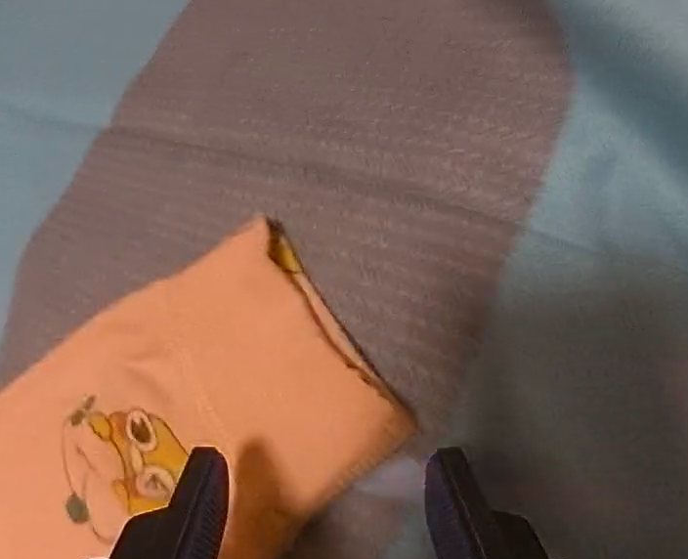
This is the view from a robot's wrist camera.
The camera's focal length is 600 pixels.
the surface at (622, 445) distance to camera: 4.2 inches.
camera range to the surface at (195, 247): 7.0 inches.
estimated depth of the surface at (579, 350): 4.6 inches.
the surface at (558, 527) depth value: 4.2 inches.
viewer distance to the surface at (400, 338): 5.5 inches.
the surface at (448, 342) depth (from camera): 5.2 inches.
